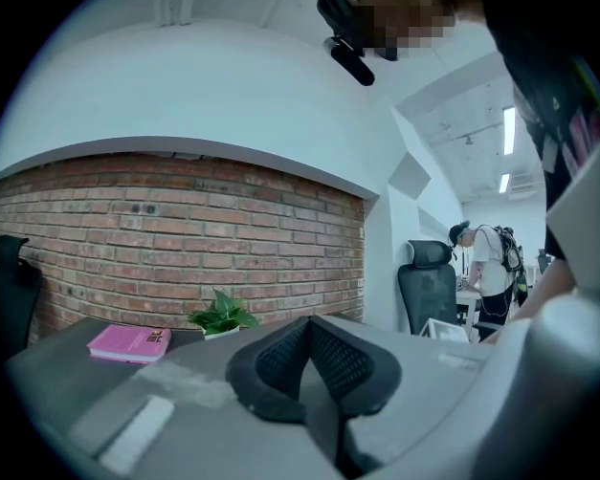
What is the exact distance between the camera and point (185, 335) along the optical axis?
0.38 meters

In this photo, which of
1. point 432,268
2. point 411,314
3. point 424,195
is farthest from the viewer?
point 424,195

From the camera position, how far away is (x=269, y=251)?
579 millimetres

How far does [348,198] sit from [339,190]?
79mm

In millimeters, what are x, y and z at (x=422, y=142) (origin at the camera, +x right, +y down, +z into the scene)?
(1977, -1603, 1616)

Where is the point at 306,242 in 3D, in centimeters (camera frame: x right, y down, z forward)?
(3.1, 1.1, 65.8)

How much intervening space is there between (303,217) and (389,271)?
0.52 m

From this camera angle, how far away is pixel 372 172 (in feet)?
2.41

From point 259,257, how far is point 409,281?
0.71 meters

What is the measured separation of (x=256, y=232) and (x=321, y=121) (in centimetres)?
62.5

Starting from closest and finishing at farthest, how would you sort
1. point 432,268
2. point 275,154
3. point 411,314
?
point 275,154 → point 411,314 → point 432,268

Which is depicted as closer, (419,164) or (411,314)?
(411,314)

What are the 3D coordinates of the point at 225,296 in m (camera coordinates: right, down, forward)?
(-0.202, 0.153, 0.347)

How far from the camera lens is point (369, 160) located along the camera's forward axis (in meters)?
0.74

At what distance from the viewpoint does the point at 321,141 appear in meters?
0.58

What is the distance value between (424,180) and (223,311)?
1.27 meters

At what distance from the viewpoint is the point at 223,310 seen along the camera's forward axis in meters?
0.33

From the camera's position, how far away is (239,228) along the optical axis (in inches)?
21.10

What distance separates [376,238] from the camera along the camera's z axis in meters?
0.75

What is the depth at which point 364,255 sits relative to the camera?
81.8 centimetres

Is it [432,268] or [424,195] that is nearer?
[432,268]

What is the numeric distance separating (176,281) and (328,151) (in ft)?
2.69
